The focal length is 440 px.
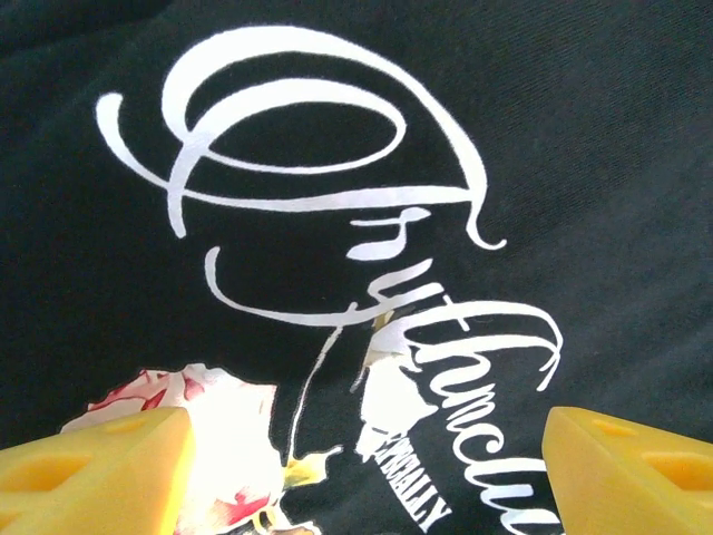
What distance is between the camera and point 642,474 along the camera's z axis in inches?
2.52

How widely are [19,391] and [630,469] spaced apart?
11.2 centimetres

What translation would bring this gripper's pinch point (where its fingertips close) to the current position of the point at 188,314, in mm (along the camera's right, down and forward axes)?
(-39, -25, 3)

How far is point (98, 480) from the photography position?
0.208 ft

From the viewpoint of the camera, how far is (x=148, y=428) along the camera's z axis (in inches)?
3.13

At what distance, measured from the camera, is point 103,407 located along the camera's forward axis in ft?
0.32

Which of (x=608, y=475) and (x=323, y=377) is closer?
(x=608, y=475)

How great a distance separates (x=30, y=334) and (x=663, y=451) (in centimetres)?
11.5

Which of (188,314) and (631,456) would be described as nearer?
(631,456)

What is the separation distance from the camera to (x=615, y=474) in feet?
0.22

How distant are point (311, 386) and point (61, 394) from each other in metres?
0.05

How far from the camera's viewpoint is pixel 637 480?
6.3cm

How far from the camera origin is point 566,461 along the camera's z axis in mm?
84

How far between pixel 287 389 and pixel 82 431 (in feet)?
0.15

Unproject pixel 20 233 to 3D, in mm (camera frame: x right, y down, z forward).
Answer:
(-60, -6, 75)

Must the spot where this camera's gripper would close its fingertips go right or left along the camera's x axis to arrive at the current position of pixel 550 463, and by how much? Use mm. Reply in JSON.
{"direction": "right", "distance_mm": 39}

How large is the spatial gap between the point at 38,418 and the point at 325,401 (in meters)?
0.06

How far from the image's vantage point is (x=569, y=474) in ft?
0.27

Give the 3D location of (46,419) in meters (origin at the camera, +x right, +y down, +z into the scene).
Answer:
(-0.067, 0.032, 0.092)

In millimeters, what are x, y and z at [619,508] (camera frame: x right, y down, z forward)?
(40, 38, 68)

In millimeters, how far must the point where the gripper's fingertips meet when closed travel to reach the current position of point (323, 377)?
22

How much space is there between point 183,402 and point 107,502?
0.04 m

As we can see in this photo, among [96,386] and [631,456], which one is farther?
[96,386]

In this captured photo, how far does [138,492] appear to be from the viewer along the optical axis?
0.07m
